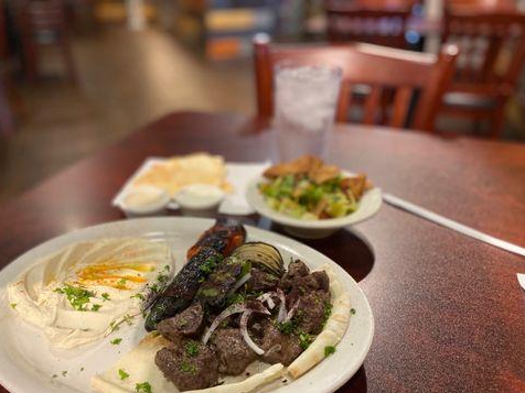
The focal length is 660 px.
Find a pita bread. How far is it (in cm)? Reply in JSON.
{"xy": [231, 384], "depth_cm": 51.5}
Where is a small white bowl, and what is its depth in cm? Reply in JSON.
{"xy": [313, 226], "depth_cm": 68.5}
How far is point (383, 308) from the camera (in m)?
0.620
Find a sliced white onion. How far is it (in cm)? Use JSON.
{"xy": [247, 333], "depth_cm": 55.7}
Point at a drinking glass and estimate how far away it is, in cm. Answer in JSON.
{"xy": [304, 108], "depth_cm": 86.3}
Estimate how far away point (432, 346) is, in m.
0.572
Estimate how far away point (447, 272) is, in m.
0.672
